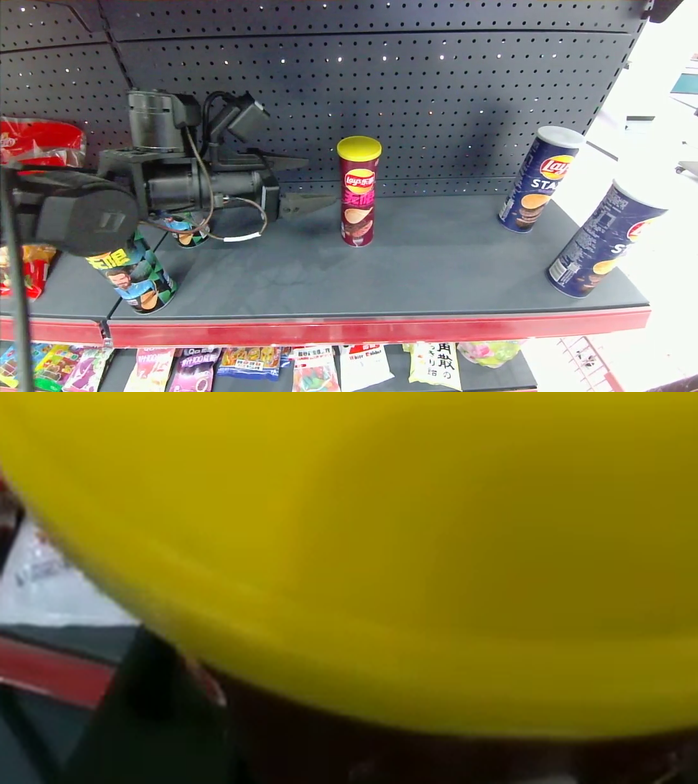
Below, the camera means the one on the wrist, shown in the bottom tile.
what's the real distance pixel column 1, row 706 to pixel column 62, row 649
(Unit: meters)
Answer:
The distance is about 0.436 m.
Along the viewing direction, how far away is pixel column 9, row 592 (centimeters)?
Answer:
The camera is 69.0 cm from pixel column 9, row 592.
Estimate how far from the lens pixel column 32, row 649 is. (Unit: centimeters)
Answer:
Estimated at 68.7 cm.
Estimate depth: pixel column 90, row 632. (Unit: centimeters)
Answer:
68.6 cm, roughly.
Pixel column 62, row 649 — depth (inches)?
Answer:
I'd estimate 26.9 in.
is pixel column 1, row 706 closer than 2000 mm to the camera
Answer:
yes
